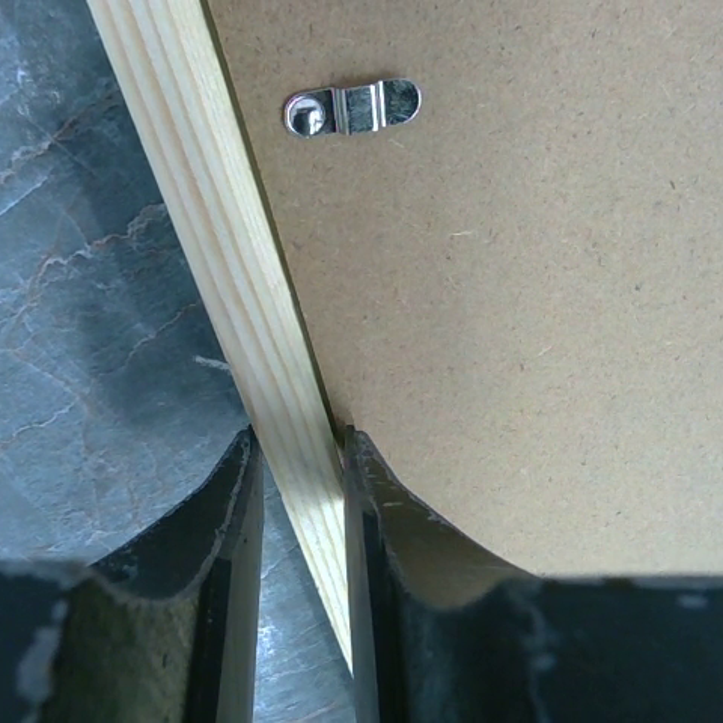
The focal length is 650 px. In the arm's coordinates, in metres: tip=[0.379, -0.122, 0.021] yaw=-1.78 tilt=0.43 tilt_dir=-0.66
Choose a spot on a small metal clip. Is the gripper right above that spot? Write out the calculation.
Small metal clip: at (359, 109)
Spot straight below the gripper: (305, 441)
Gap right in the picture ≈ 0.010 m
Gap up in the picture ≈ 0.072 m
Picture right, in the arm's axes = (cos(yaw), sin(yaw)) = (cos(-1.78), sin(-1.78)) = (-0.208, -0.978)
Picture up, in the arm's axes = (-sin(yaw), cos(yaw)) = (0.978, -0.208)
Move = gap right × picture right + gap up × picture up = 0.010 × (-0.208, -0.978) + 0.072 × (0.978, -0.208) = (0.068, -0.025) m
New position = tip + move = (0.379, -0.122) + (0.068, -0.025) = (0.447, -0.147) m
Distance to move = √(0.068² + (-0.025)²) = 0.072 m
Lined up (within 0.02 m)? 0.072 ≥ 0.02, so no
